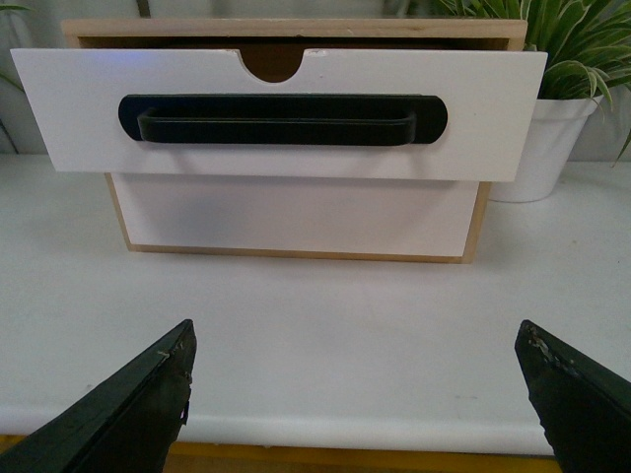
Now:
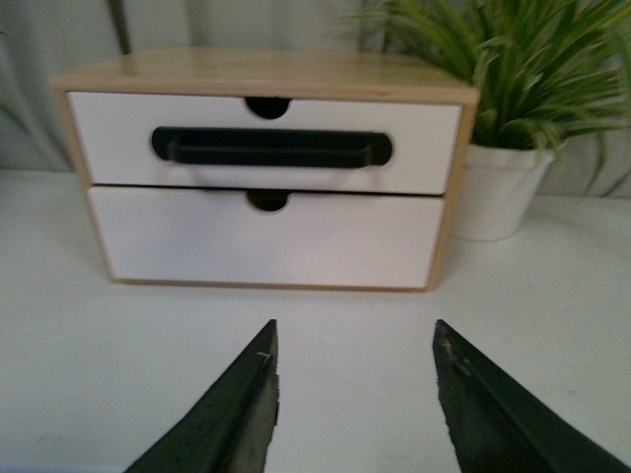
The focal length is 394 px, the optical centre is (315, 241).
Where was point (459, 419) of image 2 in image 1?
on the gripper
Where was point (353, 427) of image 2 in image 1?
[408, 377]
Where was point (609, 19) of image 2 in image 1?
out of view
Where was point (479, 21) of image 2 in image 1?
out of view
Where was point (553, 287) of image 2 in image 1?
[601, 243]
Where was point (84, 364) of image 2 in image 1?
[115, 323]
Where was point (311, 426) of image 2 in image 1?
[362, 377]
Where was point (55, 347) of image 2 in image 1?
[84, 308]
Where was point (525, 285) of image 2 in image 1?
[571, 242]
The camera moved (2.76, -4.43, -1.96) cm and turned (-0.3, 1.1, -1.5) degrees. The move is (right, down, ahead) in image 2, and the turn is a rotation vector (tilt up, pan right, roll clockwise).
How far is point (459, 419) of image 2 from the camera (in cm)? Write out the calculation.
Match in image 1: it moves with the camera, so can't triangulate
Depth ≈ 8.4 cm
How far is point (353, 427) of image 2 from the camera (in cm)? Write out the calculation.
Match in image 1: (408, 377)
Lens distortion: small
With the camera's turn undone = (408, 377) rotated by (0.3, -1.1, 1.5) degrees = (396, 376)
Shift in y = 376 - 427 = -51 px
Pixels from centre = 376 - 241 = 135 px
Depth = (focal length * move down - pixels from centre * move ahead) / shift = (394 * (-4.43) - 135 * (-1.96)) / (-51) = (-1745.42 - (-264.6)) / (-51) = -1480.82 / (-51) = 29.0 cm
